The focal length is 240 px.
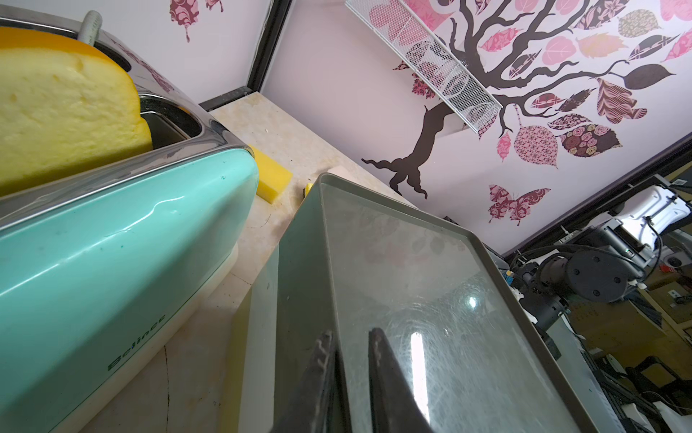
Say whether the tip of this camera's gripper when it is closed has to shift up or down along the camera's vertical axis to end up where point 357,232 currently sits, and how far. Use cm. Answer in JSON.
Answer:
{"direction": "up", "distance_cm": 3.5}

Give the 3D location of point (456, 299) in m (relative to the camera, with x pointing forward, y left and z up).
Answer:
(0.189, -0.085, -0.066)

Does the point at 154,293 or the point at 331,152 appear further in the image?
the point at 331,152

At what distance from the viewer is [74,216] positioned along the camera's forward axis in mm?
95

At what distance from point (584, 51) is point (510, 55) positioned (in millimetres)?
158

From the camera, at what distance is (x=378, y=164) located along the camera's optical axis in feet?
2.649

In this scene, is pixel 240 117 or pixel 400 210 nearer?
pixel 400 210

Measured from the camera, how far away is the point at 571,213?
2.536 ft

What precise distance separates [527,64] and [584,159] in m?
0.319

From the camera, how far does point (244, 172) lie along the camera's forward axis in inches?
7.32

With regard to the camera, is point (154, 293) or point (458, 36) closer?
point (154, 293)

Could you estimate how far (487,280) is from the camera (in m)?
0.237

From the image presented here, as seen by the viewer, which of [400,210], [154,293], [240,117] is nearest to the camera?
[154,293]

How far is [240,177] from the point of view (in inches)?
7.15

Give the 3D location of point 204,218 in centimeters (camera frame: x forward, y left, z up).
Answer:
(15.7, 9.3, -0.5)

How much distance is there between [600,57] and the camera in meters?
0.565

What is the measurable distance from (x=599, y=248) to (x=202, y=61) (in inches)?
27.61

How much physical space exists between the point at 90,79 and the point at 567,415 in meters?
0.333

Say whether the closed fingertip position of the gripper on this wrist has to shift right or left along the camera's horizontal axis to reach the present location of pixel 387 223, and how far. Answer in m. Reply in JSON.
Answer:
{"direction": "right", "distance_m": 0.033}

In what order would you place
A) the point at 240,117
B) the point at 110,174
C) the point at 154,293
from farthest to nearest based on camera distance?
the point at 240,117 → the point at 154,293 → the point at 110,174

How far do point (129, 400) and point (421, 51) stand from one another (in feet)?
2.512

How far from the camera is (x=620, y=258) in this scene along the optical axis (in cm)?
28.8

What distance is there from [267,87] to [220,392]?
0.731 metres

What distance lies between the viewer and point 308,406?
0.060 meters

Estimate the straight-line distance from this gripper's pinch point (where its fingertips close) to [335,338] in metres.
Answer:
0.007

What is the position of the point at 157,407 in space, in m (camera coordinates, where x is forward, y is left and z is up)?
(0.202, 0.160, -0.156)

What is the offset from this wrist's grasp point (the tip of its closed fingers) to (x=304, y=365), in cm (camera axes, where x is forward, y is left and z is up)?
(2.2, 2.1, -2.1)
